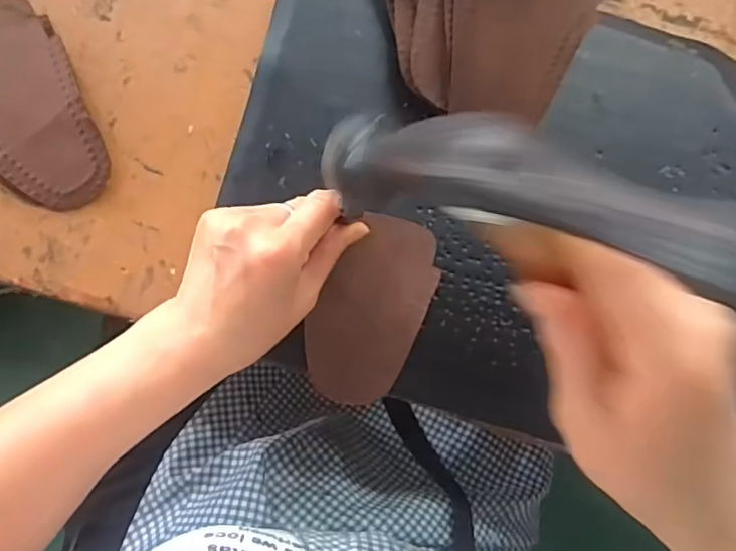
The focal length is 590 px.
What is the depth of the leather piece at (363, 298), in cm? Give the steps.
Opposite edges: (416, 223), (324, 396)
Physical span: about 13.0 cm
Span in pixels = sqrt((416 - 324)^2 + (396 - 223)^2) = 196 px
Depth = focal length * physical span / span in pixels = 590 * 13.0 / 196 = 39.1 cm
